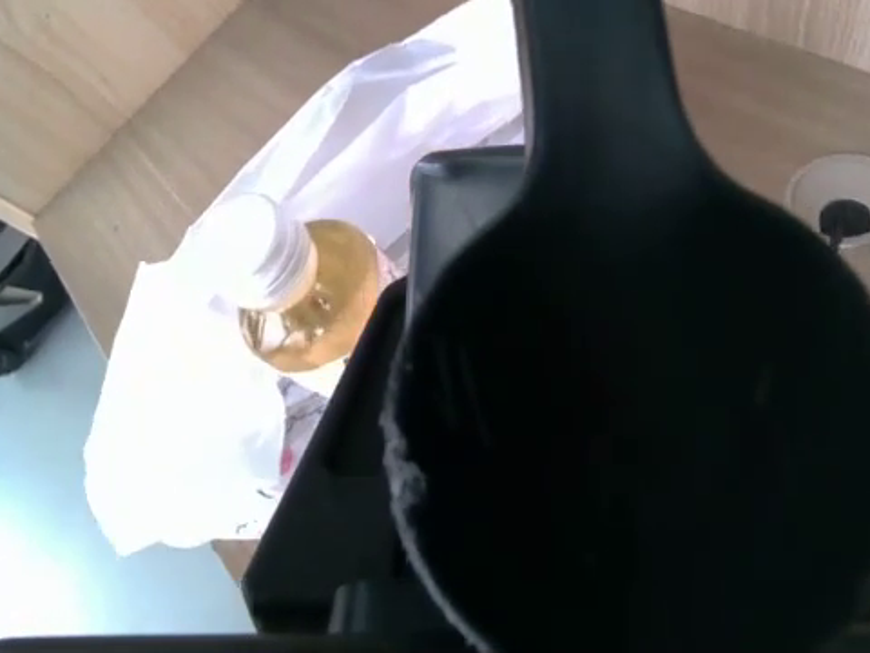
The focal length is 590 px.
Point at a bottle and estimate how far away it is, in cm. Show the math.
Position in the image: (305, 272)
Opposite edges: (247, 342), (313, 221)
Size in pixels = √((313 − 247)² + (342 − 221)²) = 138 px
Actual size ≈ 5.7 cm
Depth = focal length × actual size ÷ size in pixels = 590 × 5.7 ÷ 138 = 24.4 cm
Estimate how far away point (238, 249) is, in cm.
21.1
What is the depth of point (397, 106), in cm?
37.8
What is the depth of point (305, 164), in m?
0.37
